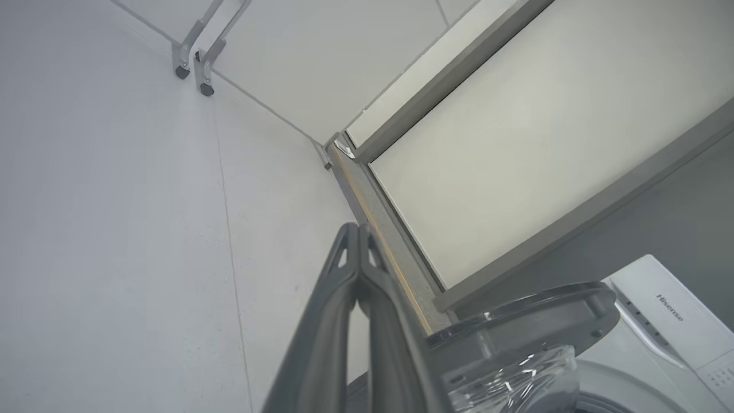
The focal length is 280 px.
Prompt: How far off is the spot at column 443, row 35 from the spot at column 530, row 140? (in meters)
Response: 0.77

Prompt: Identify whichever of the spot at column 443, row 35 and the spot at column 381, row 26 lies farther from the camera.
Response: spot at column 443, row 35

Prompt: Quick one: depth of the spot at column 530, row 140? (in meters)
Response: 1.50

